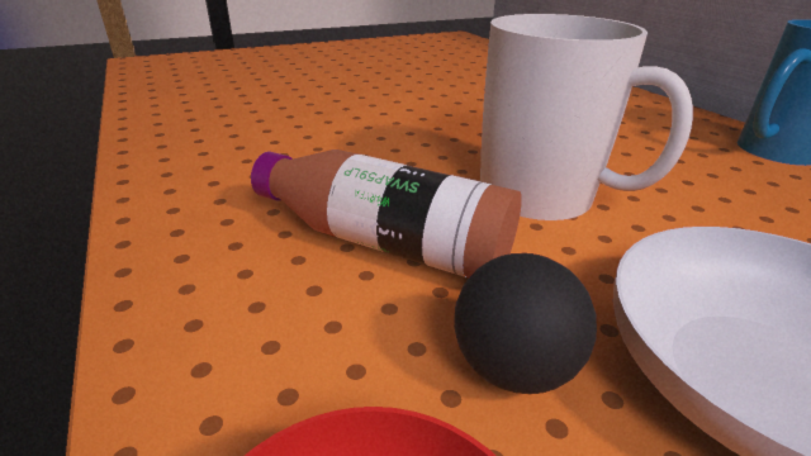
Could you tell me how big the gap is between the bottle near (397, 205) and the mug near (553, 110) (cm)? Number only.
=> 4
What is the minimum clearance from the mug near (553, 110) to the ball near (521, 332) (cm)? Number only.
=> 10
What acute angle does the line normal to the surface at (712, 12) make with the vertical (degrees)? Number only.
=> 90
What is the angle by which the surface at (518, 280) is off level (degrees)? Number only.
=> 20
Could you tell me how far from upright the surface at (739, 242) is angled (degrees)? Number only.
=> 8
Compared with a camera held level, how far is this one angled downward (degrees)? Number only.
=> 33
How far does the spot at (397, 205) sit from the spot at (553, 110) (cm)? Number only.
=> 11
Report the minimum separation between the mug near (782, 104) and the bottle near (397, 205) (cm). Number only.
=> 25
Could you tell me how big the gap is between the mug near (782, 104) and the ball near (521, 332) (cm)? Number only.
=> 29
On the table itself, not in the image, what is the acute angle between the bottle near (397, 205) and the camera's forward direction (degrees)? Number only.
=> 64
